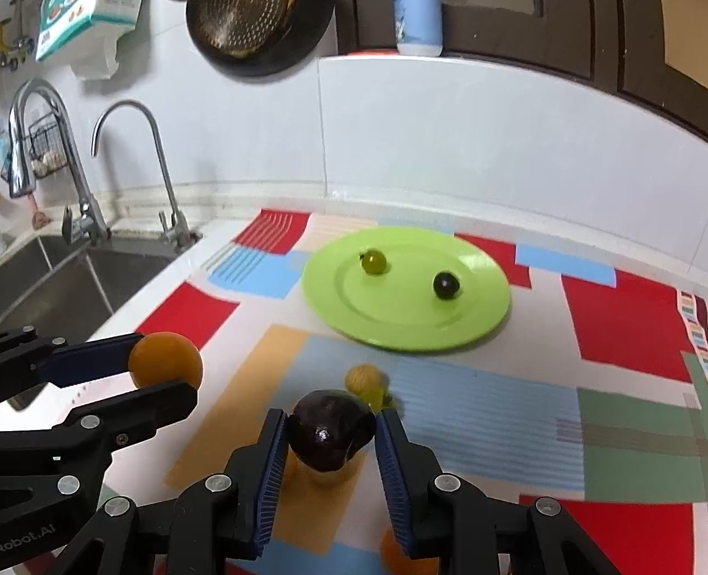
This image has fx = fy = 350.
### From the camera's viewpoint, is the sink located at column 64, row 282 closer in than the small yellow fruit located at column 362, row 377?
a) Yes
b) No
b

### Is the spot at column 505, row 487 nearer than 40 centimeters to the camera or not?
a) Yes
b) No
a

### does the spot at column 511, row 243 sit further than 90 centimeters away from the lens
a) Yes
b) No
b

### Which lies at a shorter distance from the camera: the dark purple fruit located at column 331, row 430 or the spot at column 199, row 426?
a) the spot at column 199, row 426
b) the dark purple fruit located at column 331, row 430
b

### Find out if the spot at column 343, row 459 is farther than 8 centimeters from the camera
a) Yes
b) No
a

### What's the z-distance of the spot at column 419, row 147 from the camera?
a) 24.4 centimeters
b) 71.3 centimeters
c) 41.7 centimeters
c

### What's the distance to the spot at column 462, row 287 from the camera position?
a) 24.7 centimeters
b) 35.9 centimeters
c) 52.2 centimeters
b

